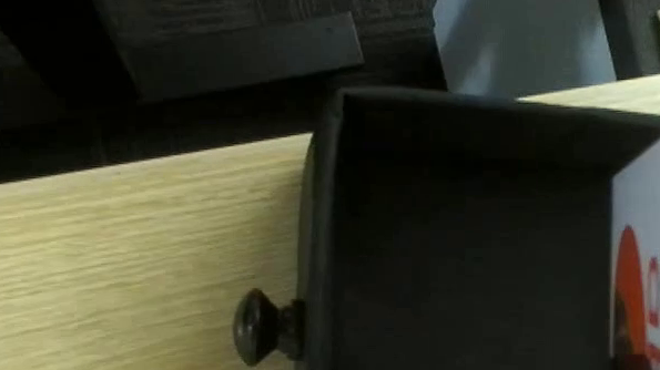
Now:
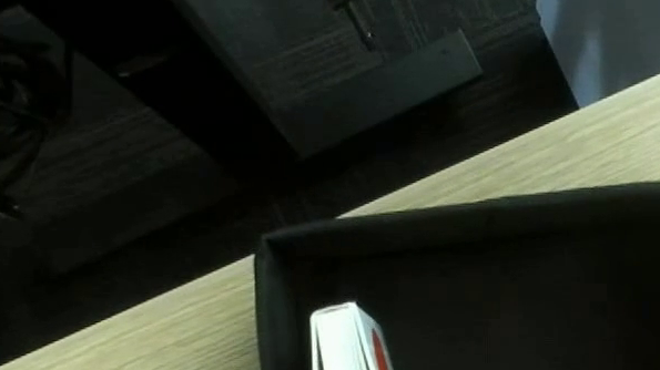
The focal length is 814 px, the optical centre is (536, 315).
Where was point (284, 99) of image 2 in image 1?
[136, 33]
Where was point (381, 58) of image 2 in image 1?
[257, 18]
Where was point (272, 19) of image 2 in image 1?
out of view
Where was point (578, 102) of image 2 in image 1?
hidden
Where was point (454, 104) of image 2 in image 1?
[327, 87]
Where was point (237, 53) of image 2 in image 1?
out of view
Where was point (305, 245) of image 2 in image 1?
moved
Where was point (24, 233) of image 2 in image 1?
out of view
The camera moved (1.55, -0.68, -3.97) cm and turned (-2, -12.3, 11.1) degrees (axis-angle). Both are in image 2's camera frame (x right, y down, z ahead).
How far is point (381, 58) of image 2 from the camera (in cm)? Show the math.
Same point in image 1: (257, 18)
Lens distortion: small
Without the rotation = (257, 18) rotated by (2, 12.3, -11.1) degrees = (387, 43)
Parallax in y = 43 − 58 = -15 px
Pixels from centre = 43 − 315 = -272 px
Depth = (focal length × move down − pixels from centre × move ahead) / parallax = (814 × (-0.68) − (-272) × (-3.97)) / (-15) = (-553.52 − 1079.84) / (-15) = -1633.36 / (-15) = 108.9 cm
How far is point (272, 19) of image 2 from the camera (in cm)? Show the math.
Same point in image 1: out of view, so can't triangulate
Depth by eye ≈ 109.8 cm
